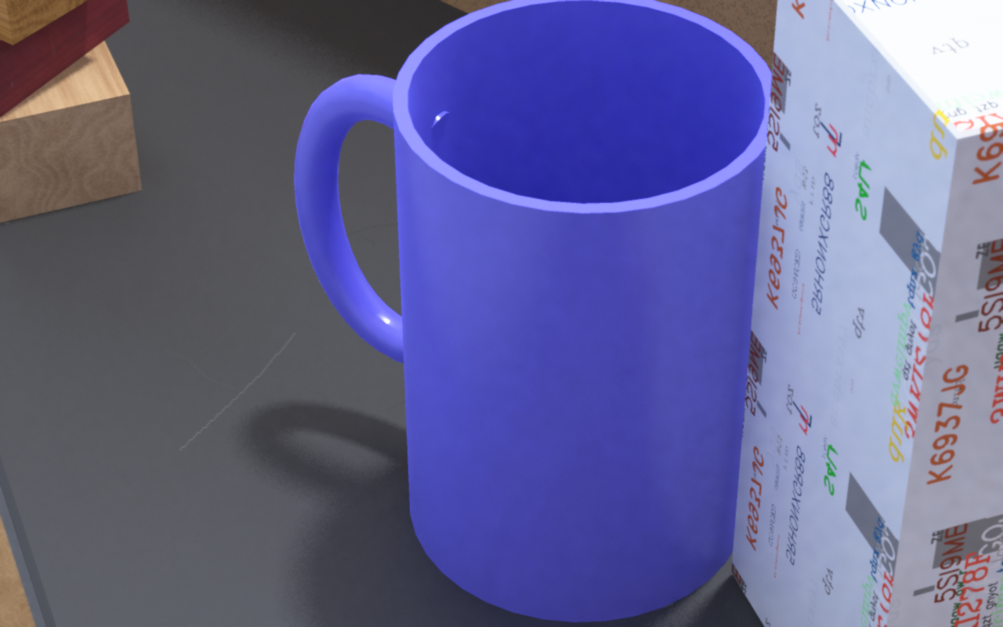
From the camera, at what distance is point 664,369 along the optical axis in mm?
476

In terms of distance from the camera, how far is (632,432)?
19.08 inches

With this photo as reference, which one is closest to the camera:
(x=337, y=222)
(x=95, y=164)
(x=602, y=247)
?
(x=602, y=247)

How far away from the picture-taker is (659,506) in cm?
50.1

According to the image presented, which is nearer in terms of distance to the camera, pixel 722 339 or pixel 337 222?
pixel 722 339

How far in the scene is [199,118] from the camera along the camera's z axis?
669 millimetres

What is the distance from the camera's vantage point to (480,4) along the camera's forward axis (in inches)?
27.74

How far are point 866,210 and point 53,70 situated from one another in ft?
0.93

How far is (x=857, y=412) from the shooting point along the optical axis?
0.44m

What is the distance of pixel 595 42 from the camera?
511mm

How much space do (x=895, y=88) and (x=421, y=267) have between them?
4.78 inches

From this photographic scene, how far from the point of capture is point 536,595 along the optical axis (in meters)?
0.52

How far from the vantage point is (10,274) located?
615mm

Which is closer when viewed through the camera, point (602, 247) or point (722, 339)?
point (602, 247)

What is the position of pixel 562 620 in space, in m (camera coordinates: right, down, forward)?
(0.013, 0.068, 0.519)

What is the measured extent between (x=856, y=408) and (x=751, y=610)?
94 millimetres

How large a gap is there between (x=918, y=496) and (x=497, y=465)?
0.330 ft

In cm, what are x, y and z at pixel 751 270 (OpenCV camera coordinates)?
(5.1, -0.9, 48.0)

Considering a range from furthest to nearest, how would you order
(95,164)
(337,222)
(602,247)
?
(95,164), (337,222), (602,247)

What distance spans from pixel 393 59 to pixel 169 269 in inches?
4.44

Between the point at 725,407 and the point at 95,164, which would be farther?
the point at 95,164

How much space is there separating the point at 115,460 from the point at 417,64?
13.6 centimetres

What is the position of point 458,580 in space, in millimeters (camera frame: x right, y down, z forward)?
(-10, 60, 526)
